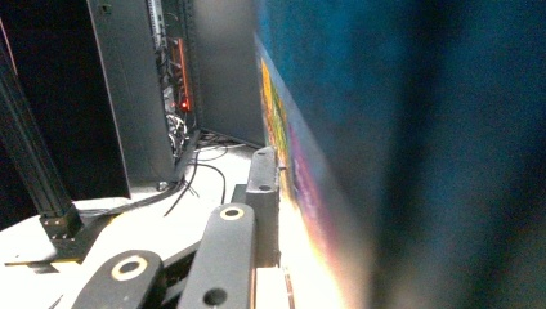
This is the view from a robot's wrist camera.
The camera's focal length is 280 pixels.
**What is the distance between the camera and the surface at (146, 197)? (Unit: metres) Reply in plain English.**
Seen from the camera, the surface at (146, 197) lies at a depth of 1.45 metres.

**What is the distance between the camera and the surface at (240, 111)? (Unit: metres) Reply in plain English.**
Seen from the camera, the surface at (240, 111) lies at a depth of 1.68 metres.

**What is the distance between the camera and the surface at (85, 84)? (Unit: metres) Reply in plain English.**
Seen from the camera, the surface at (85, 84) lies at a depth of 0.99 metres.

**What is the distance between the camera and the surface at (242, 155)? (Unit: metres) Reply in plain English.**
Seen from the camera, the surface at (242, 155) lies at a depth of 1.89 metres.

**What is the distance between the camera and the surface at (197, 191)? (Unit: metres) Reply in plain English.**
Seen from the camera, the surface at (197, 191) lies at a depth of 1.55 metres.

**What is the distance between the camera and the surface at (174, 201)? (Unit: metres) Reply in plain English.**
Seen from the camera, the surface at (174, 201) lies at a depth of 1.45 metres.

